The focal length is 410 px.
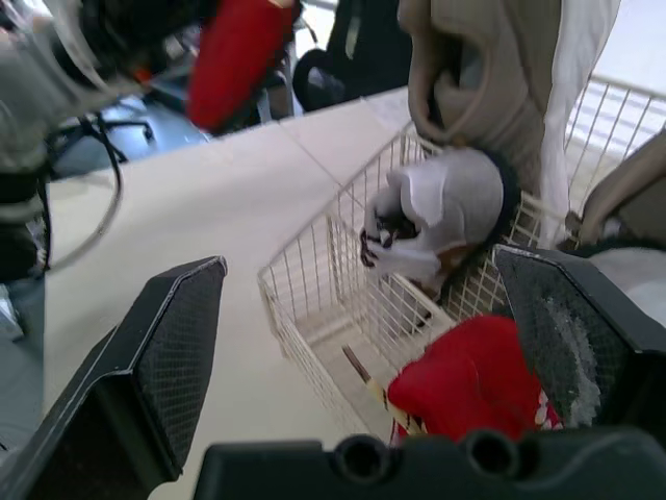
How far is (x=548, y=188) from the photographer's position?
0.844 feet

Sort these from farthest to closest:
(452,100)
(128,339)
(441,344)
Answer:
(452,100)
(441,344)
(128,339)

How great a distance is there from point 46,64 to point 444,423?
1.067 ft

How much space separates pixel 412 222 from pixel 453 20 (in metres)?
0.11

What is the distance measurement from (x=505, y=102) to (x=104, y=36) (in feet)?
0.81

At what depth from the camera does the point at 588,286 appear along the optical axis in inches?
2.77

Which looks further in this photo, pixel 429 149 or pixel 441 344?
pixel 429 149

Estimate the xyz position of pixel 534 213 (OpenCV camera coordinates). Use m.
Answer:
(0.110, -0.021, 0.224)

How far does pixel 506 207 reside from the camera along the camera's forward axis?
212mm

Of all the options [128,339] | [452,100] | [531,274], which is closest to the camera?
[128,339]

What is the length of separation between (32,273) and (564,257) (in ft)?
1.50

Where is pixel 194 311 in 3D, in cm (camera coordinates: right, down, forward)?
(-2.9, 1.2, 8.2)

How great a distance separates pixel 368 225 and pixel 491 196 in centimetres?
7.1

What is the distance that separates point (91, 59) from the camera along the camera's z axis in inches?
10.31

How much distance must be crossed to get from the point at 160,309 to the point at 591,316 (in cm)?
7.3

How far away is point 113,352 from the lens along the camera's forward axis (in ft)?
0.20

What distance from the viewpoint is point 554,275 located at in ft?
0.26

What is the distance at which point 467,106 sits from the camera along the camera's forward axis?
0.24 m

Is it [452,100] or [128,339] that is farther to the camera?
[452,100]

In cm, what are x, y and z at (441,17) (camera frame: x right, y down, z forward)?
(5.8, -12.8, 22.1)

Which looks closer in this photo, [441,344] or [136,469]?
[136,469]

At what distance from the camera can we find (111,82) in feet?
0.91

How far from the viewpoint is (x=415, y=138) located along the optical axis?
0.29 meters
